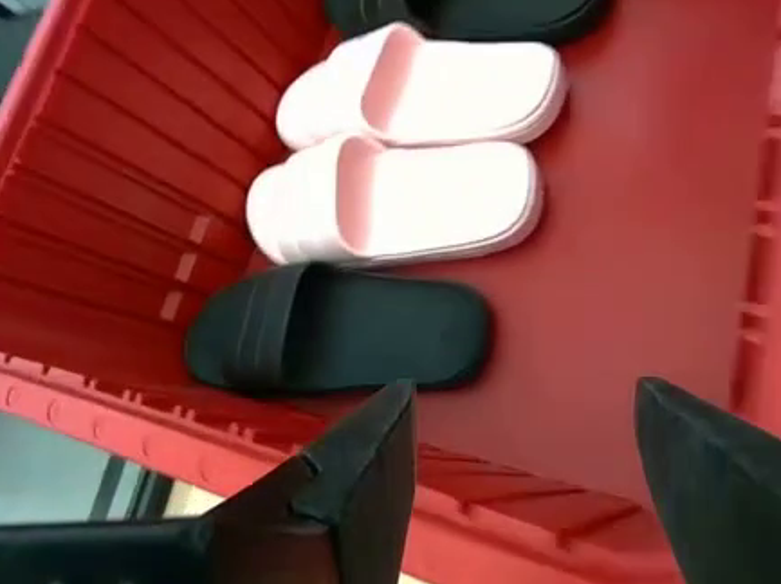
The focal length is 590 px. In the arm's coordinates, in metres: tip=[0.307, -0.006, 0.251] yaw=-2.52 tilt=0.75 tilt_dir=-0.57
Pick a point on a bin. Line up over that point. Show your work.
Bin: at (675, 278)
Spot straight below the gripper: (637, 466)
Offset right in the image ~ 0.033 m
Offset up in the image ~ 0.112 m
Image right, in the arm's axes = (cos(yaw), sin(yaw)) = (cos(-2.52), sin(-2.52)) = (-0.813, -0.582)
Image up, in the arm's axes = (-sin(yaw), cos(yaw)) = (0.582, -0.813)
Move = offset right * image right + offset up * image up = 0.033 * (-0.813, -0.582) + 0.112 * (0.582, -0.813) = (0.038, -0.110) m
New position = tip + move = (0.307, -0.006) + (0.038, -0.110) = (0.345, -0.116) m
Length of the move = sqrt(0.038**2 + (-0.110)**2) = 0.116 m
Lined up already (within 0.02 m)? 0.116 >= 0.02, so no
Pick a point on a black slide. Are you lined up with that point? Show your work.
Black slide: at (314, 328)
Spot straight below the gripper: (637, 466)
Offset right in the image ~ -0.211 m
Offset up in the image ~ 0.097 m
Image right, in the arm's axes = (cos(yaw), sin(yaw)) = (cos(-2.52), sin(-2.52)) = (-0.813, -0.582)
Image up, in the arm's axes = (-sin(yaw), cos(yaw)) = (0.582, -0.813)
Move = offset right * image right + offset up * image up = -0.211 * (-0.813, -0.582) + 0.097 * (0.582, -0.813) = (0.228, 0.044) m
New position = tip + move = (0.307, -0.006) + (0.228, 0.044) = (0.535, 0.038) m
Length of the move = sqrt(0.228**2 + 0.044**2) = 0.232 m
Lined up (within 0.02 m)? 0.232 >= 0.02, so no
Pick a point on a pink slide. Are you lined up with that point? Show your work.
Pink slide: at (410, 91)
Spot straight below the gripper: (637, 466)
Offset right in the image ~ -0.142 m
Offset up in the image ~ 0.281 m
Image right, in the arm's axes = (cos(yaw), sin(yaw)) = (cos(-2.52), sin(-2.52)) = (-0.813, -0.582)
Image up, in the arm's axes = (-sin(yaw), cos(yaw)) = (0.582, -0.813)
Move = offset right * image right + offset up * image up = -0.142 * (-0.813, -0.582) + 0.281 * (0.582, -0.813) = (0.279, -0.146) m
New position = tip + move = (0.307, -0.006) + (0.279, -0.146) = (0.586, -0.152) m
Length of the move = sqrt(0.279**2 + (-0.146)**2) = 0.315 m
Lined up (within 0.02 m)? 0.315 >= 0.02, so no
